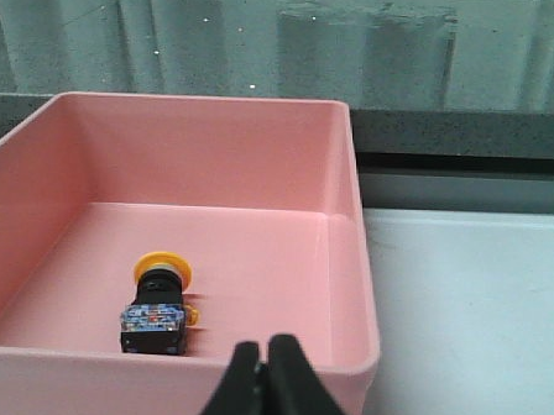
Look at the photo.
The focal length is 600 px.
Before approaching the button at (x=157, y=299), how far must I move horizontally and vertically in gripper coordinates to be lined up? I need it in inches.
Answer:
left: 3, down: 4
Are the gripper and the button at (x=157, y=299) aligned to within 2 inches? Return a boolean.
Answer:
False
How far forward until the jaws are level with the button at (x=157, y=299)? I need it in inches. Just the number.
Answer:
9
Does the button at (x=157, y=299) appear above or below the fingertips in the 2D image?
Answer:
Above
